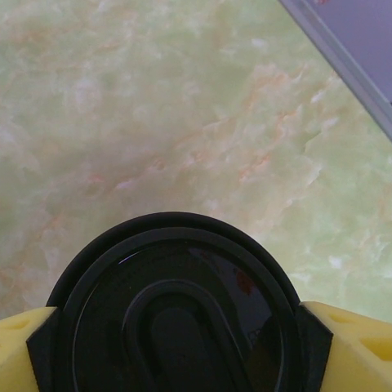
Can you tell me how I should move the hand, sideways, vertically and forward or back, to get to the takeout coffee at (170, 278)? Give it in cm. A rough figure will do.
left: 0cm, up: 1cm and forward: 1cm

